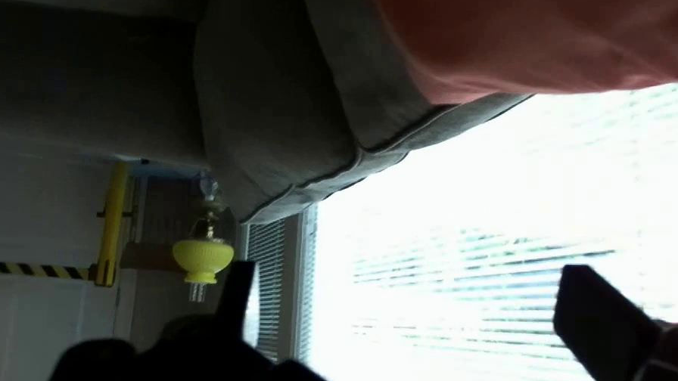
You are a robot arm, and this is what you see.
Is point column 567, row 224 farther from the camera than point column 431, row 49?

Yes.

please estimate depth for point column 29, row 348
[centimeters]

203.7 centimetres.

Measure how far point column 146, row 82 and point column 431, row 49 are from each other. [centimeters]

77.8 centimetres.

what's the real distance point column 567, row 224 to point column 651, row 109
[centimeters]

17.6 centimetres.

